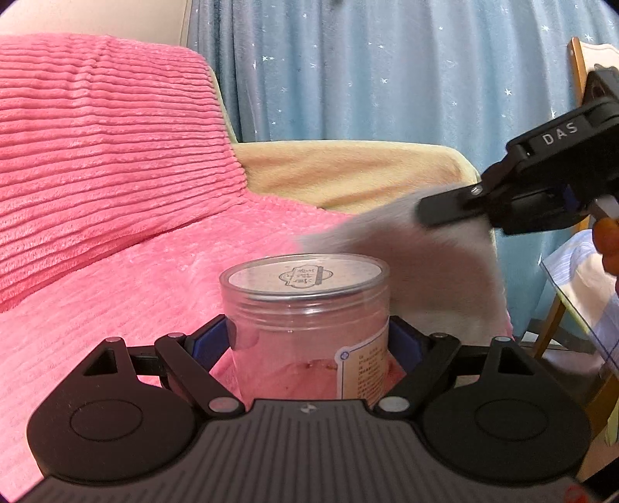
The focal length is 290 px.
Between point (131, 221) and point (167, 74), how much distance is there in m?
0.35

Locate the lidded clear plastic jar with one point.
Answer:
(305, 321)

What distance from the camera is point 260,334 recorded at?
0.10m

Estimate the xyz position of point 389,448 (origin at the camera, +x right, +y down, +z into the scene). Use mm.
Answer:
(15, 39, 45)

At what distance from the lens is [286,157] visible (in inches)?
24.98

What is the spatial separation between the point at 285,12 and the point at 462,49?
0.51 meters

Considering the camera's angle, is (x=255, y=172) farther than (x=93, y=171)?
Yes

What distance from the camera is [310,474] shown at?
1.57 inches

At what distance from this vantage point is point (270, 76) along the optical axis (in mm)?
740

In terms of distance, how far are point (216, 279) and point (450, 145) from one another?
62.1 centimetres

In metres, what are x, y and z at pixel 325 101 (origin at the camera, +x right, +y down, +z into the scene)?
(0.041, -0.419, 0.724)

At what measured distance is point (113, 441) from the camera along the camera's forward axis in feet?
0.13

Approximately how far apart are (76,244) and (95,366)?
1.162ft

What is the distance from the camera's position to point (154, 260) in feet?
1.17

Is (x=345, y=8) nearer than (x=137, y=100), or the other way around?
(x=137, y=100)

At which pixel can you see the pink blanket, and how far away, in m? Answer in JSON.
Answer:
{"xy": [115, 193], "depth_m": 0.368}

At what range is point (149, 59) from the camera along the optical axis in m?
0.43

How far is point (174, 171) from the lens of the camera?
1.618 feet
